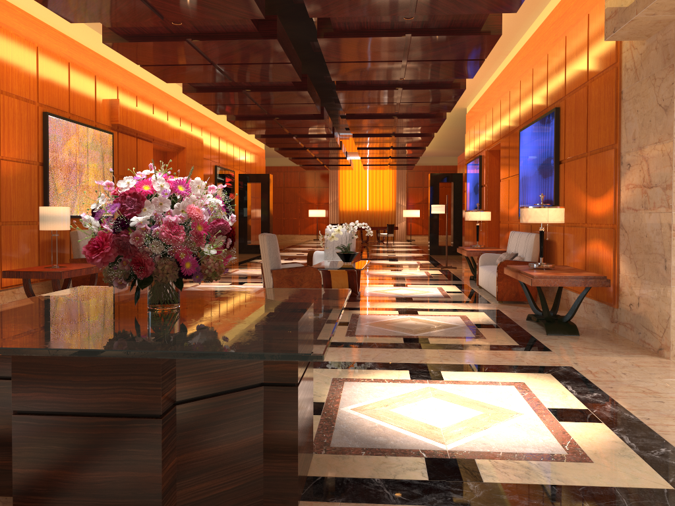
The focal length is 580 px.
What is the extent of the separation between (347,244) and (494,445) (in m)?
6.97

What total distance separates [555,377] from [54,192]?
22.9ft

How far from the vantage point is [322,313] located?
2.47 m

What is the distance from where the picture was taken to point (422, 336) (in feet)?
18.6

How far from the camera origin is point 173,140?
12527 millimetres

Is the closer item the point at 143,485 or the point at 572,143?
the point at 143,485

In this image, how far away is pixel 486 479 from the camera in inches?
101

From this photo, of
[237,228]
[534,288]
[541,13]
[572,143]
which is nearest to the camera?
[572,143]

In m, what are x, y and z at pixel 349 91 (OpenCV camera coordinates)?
(0.19, -2.34, 9.86)

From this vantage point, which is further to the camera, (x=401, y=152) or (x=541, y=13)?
(x=401, y=152)

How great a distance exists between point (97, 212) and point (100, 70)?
816cm

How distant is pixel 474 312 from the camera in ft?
23.2

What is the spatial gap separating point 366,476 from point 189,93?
8.68m

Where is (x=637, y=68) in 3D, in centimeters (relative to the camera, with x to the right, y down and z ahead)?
(276, -148, 537)

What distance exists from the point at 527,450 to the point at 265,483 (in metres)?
1.35

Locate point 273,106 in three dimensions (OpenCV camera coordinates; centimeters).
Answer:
(-122, -237, 1123)

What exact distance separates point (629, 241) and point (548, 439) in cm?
316

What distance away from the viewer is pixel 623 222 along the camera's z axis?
223 inches

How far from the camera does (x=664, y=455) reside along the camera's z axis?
2.83 metres

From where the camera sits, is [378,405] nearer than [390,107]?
Yes

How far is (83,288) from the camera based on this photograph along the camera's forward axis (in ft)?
10.9

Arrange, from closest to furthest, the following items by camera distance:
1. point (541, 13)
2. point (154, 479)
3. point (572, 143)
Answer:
point (154, 479), point (572, 143), point (541, 13)

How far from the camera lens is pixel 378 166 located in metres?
24.4
